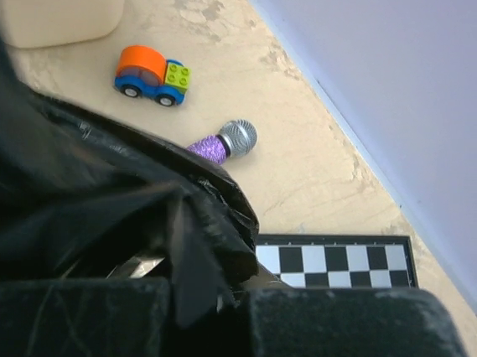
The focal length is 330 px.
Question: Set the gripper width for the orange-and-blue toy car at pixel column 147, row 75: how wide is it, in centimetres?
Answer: Approximately 5.9 centimetres.

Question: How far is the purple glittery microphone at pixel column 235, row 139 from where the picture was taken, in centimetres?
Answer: 44.1 centimetres from the camera.

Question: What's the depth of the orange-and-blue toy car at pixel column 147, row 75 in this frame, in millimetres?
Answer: Approximately 426 millimetres.

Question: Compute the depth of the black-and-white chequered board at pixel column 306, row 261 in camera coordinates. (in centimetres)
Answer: 44.6 centimetres or so.

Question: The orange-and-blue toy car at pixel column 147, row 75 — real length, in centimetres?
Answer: It's 9.3 centimetres long.

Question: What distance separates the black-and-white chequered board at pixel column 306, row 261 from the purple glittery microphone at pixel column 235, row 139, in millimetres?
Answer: It's about 190 millimetres.

